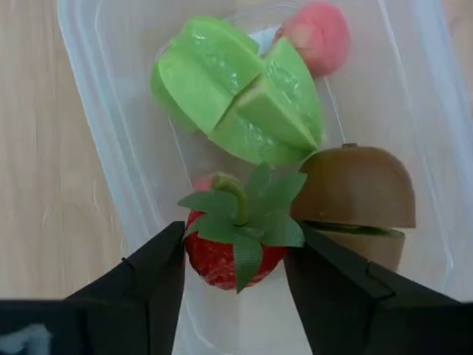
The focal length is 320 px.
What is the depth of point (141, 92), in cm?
16.4
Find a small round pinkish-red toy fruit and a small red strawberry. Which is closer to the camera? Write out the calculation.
Small round pinkish-red toy fruit: pixel (315, 31), depth ≈ 12.6 cm
Small red strawberry: pixel (241, 228), depth ≈ 8.8 cm
Comparison: 8.8 < 12.6
Answer: small red strawberry
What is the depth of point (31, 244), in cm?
17.3
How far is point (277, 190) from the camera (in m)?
0.089
